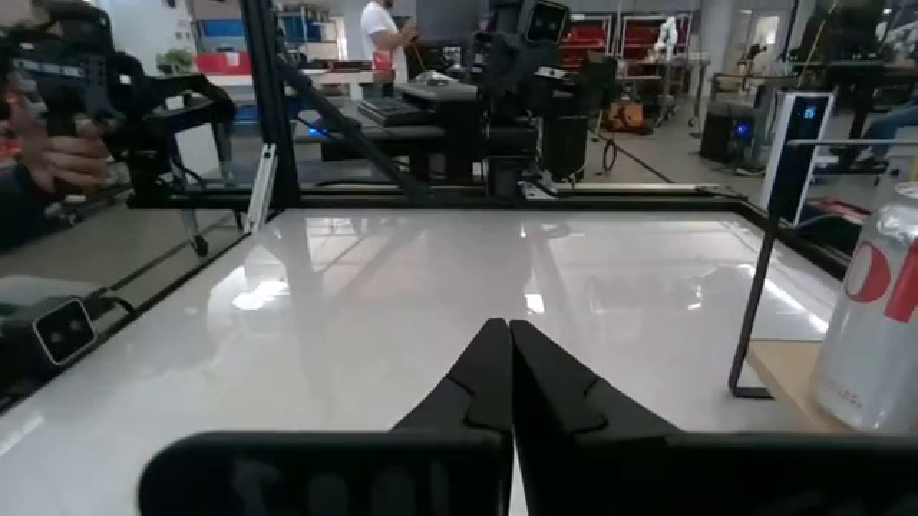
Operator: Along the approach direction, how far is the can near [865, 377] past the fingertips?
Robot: 9.9 cm
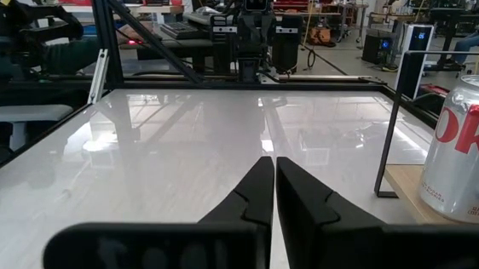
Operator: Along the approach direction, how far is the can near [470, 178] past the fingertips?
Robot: 10.1 cm
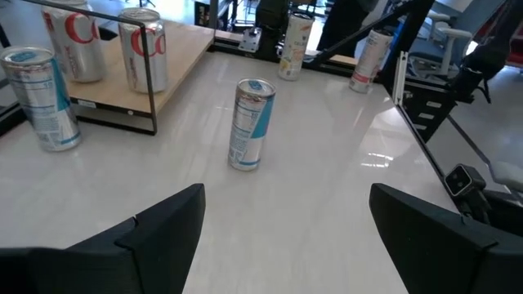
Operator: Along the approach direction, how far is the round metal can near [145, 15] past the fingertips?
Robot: 34.2 cm
